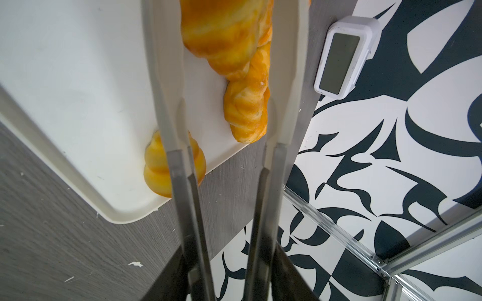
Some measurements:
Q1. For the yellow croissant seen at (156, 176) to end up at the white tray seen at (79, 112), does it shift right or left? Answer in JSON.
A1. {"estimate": "left"}

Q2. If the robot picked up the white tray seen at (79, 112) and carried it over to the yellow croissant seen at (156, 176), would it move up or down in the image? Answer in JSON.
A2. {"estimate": "down"}

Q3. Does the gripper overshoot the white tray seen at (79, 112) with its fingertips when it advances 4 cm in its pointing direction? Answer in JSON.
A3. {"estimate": false}

